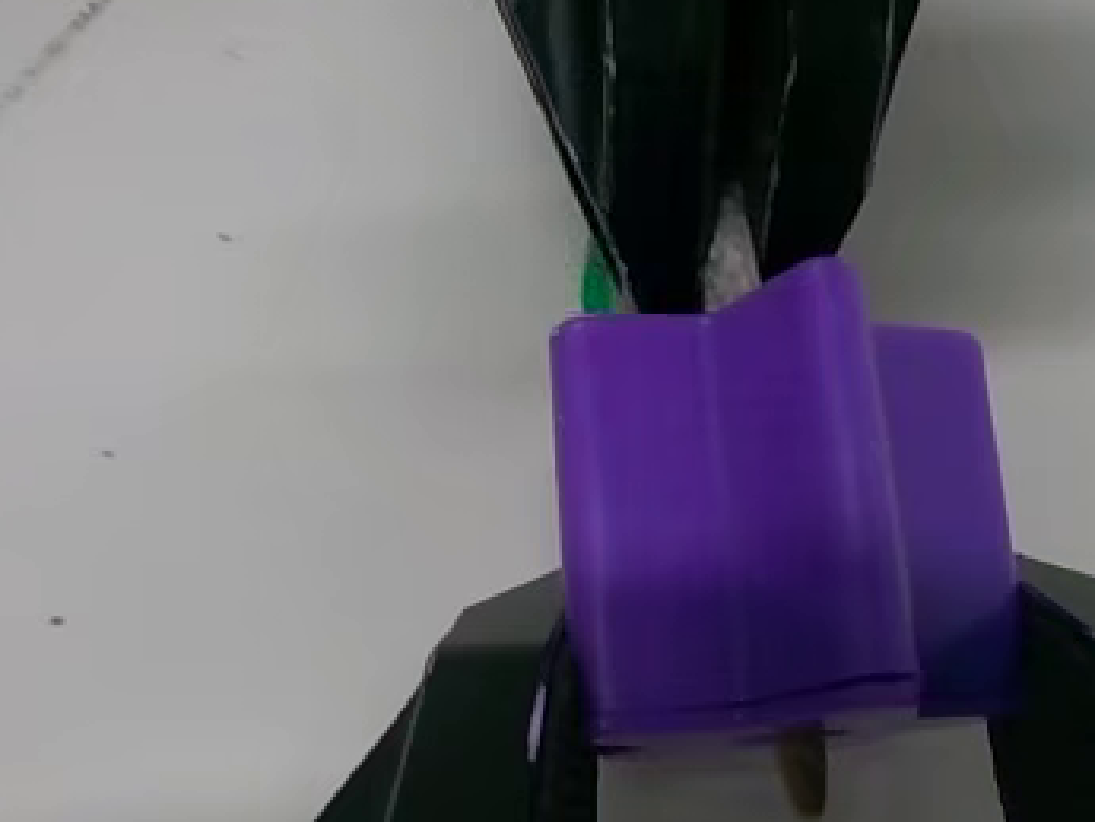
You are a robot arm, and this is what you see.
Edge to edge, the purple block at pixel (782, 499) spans 1.2 in.
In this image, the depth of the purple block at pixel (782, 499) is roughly 3.1 in.
